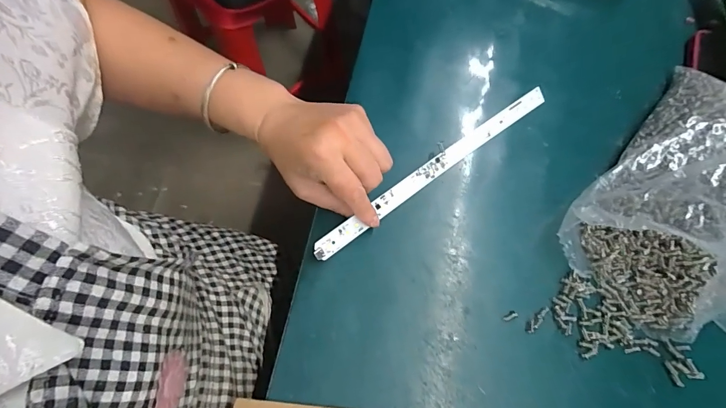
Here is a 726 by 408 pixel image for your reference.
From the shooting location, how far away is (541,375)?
12.04 inches

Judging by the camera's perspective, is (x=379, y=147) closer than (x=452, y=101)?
Yes

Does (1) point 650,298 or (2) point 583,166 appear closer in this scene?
(1) point 650,298

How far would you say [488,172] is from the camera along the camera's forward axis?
0.36 metres

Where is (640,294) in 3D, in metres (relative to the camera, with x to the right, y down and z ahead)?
(0.245, 0.080, 0.325)

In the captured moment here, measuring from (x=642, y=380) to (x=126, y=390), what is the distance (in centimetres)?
37.9

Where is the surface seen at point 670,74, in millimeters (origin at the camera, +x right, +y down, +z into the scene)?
(344, -144, 412)

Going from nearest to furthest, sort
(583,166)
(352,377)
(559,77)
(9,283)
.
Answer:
(9,283) → (352,377) → (583,166) → (559,77)

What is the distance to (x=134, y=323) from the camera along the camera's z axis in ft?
0.67

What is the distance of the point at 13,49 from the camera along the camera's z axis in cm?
20.5

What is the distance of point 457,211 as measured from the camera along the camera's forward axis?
34.8 cm

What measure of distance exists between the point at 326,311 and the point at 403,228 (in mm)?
99

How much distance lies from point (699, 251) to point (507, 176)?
0.17 m

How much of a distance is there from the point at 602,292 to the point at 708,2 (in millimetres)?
397

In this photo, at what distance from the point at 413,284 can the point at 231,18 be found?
2.346 feet

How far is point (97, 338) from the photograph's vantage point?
0.19 meters

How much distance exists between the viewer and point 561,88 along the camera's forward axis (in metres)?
0.41

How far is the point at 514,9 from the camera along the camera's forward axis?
1.450 feet

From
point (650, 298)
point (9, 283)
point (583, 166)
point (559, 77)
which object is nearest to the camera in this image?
point (9, 283)

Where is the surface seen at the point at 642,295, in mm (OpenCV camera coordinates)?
(246, 81, 325)

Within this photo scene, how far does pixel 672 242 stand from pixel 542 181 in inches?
4.70

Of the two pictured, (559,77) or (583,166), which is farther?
(559,77)

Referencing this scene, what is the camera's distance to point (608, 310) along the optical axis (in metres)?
0.32
